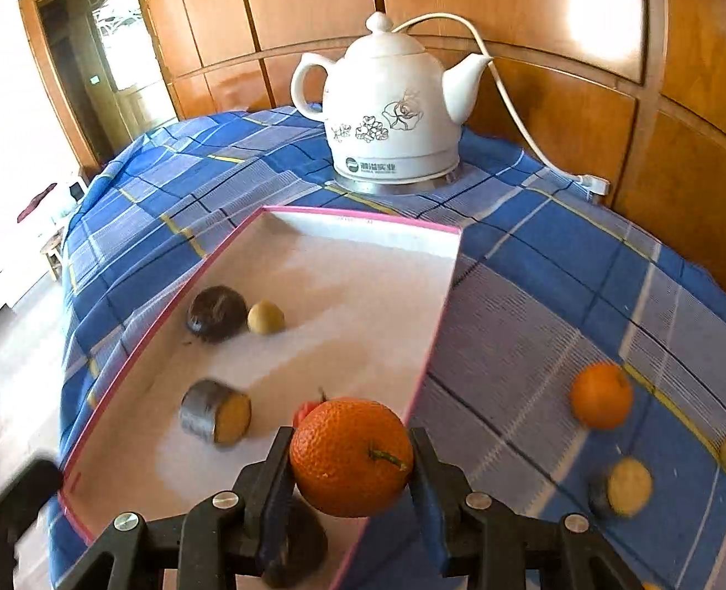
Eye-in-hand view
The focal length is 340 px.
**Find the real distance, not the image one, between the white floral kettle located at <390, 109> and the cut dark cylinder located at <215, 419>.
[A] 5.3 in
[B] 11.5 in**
[B]

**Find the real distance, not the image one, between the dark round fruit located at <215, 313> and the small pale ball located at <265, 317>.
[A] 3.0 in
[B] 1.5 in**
[B]

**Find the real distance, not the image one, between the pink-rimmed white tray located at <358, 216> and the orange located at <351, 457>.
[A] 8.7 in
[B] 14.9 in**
[A]

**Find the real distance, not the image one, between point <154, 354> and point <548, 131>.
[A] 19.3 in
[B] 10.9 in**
[A]

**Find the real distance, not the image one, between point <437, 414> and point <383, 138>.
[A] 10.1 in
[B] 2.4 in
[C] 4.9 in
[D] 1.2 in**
[A]

